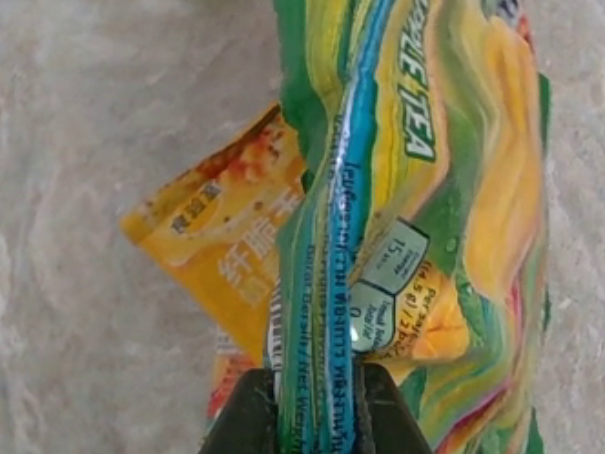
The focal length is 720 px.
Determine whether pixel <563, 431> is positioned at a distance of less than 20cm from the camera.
no
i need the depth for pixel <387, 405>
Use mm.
That's 82mm.
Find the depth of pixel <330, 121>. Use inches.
3.6in or so.
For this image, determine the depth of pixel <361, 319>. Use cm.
Somewhere near 9.6cm.
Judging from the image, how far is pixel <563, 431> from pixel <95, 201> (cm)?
Roughly 29.6cm.
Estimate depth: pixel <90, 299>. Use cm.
The camera is 43.2cm from pixel <90, 299>.
